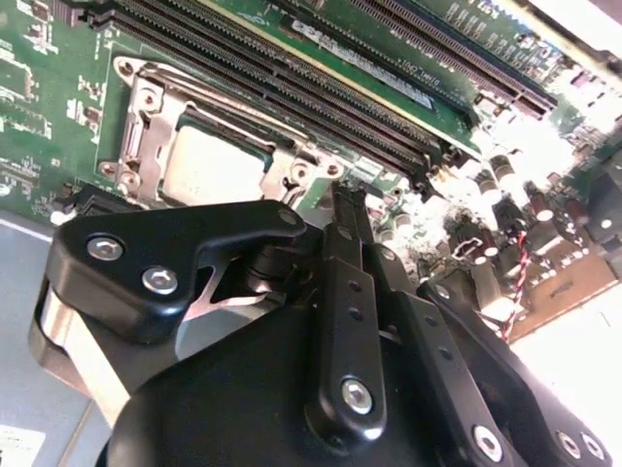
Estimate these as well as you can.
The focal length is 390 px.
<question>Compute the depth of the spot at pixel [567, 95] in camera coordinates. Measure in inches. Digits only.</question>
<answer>5.6</answer>
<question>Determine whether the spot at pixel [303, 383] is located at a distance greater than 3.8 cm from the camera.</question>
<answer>yes</answer>
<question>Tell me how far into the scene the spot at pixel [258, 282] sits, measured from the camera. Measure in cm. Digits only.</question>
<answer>11.0</answer>
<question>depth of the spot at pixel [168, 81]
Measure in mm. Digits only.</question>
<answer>149</answer>
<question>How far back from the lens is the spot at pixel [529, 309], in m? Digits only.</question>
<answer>0.186</answer>
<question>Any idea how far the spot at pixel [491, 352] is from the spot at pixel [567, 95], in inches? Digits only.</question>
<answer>4.1</answer>
